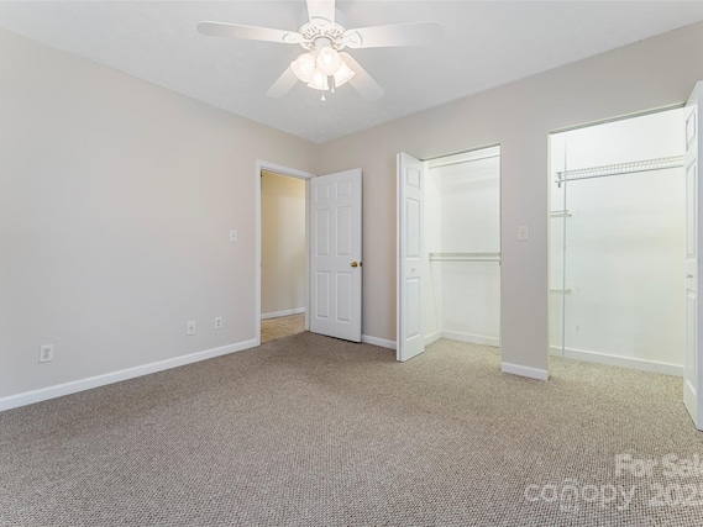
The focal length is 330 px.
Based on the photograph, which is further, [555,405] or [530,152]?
[530,152]

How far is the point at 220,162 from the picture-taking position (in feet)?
11.0

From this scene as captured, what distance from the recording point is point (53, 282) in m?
2.37

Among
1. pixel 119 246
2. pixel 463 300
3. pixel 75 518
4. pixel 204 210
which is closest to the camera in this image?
pixel 75 518

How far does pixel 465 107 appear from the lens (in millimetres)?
3136

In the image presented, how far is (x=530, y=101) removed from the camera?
277 cm

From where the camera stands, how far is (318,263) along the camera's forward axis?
429 centimetres

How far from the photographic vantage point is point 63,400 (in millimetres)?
2314

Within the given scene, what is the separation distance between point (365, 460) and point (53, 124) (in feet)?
10.0

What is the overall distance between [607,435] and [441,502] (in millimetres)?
1188

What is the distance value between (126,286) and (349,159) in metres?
2.70

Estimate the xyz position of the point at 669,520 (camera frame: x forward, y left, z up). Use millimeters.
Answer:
(1279, -1203, -975)

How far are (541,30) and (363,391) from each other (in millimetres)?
2769

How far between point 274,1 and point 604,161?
313 cm

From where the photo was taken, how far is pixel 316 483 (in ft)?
4.83

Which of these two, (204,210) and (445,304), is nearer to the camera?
(204,210)

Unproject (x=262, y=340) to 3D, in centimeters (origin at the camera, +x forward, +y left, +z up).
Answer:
(404, 109, -93)

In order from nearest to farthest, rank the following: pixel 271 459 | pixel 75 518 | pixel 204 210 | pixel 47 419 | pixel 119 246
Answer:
pixel 75 518
pixel 271 459
pixel 47 419
pixel 119 246
pixel 204 210

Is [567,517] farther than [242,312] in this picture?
No

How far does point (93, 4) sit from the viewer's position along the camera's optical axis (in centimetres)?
195

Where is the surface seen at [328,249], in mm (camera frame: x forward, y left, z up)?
(4180, 298, 170)

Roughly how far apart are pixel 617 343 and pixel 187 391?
12.3 feet

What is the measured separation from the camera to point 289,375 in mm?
2817
